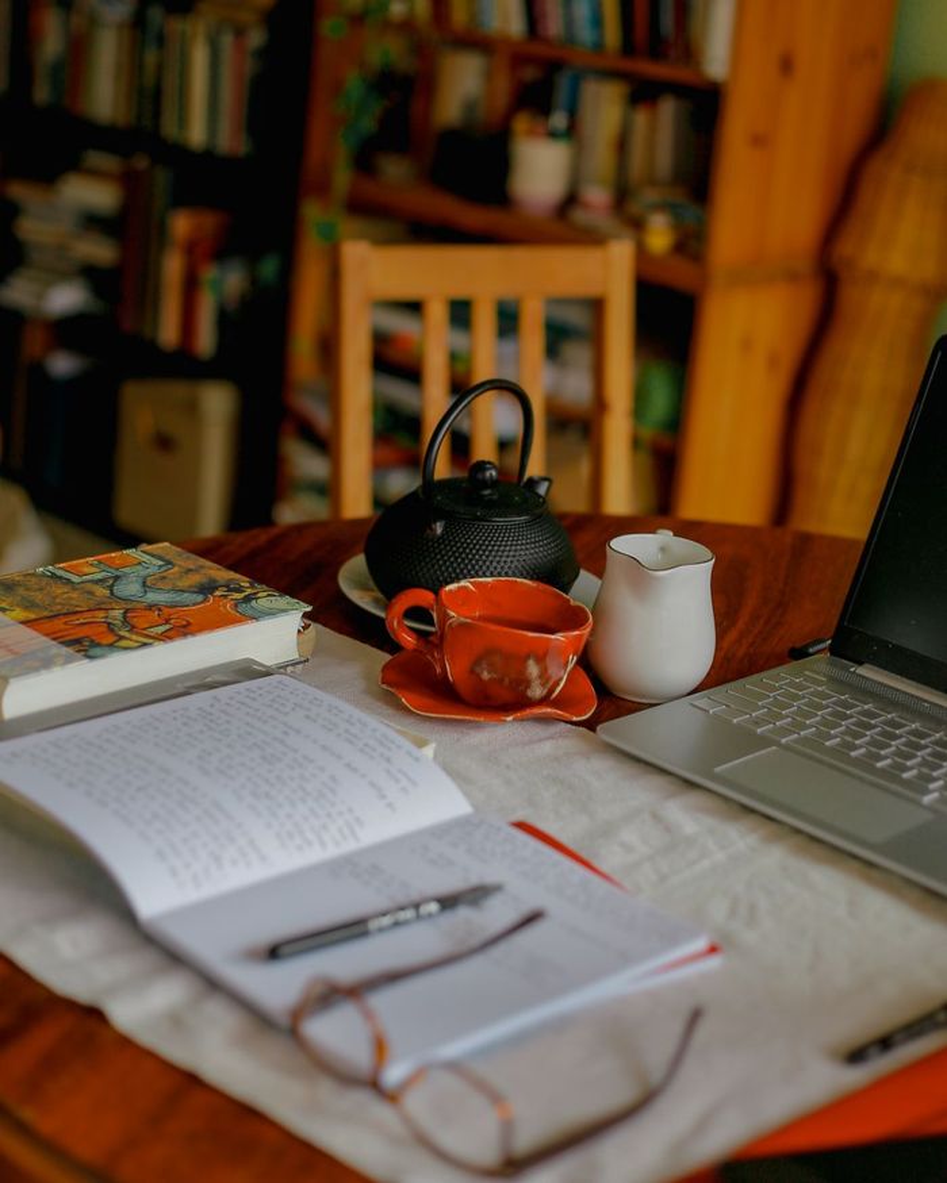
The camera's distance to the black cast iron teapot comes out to 1.6 m.
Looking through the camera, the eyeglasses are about 1.1 m away.
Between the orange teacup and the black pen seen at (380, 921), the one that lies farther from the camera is the orange teacup.
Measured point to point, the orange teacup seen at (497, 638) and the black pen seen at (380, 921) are 0.3 m apart.
